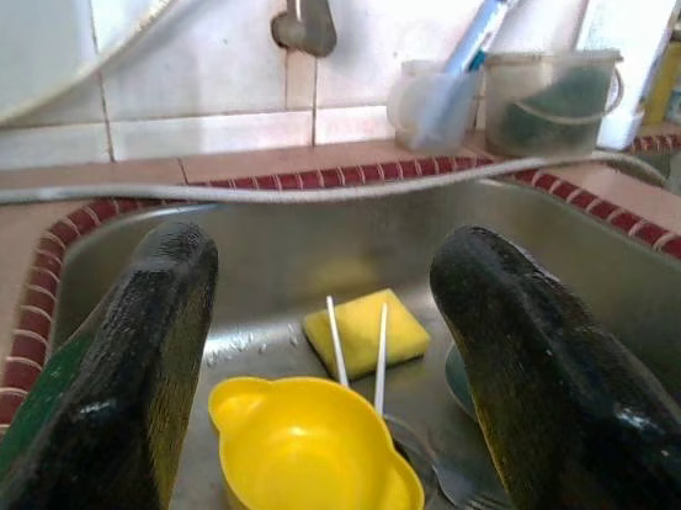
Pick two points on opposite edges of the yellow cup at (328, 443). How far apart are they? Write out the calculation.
Real size ≈ 10.6 cm
Edge pixels: (219, 443), (392, 443)
Apparent size = 392 - 219 = 173 px
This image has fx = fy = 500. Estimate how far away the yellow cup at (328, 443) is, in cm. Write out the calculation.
Depth = focal length * real size / apparent size = 500 * 10.6 / 173 = 30.6 cm
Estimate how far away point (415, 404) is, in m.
0.41
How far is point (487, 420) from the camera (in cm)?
8.1
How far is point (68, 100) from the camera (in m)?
0.40
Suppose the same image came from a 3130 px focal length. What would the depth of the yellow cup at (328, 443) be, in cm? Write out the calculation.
Depth = focal length * real size / apparent size = 3130 * 10.6 / 173 = 191.8 cm
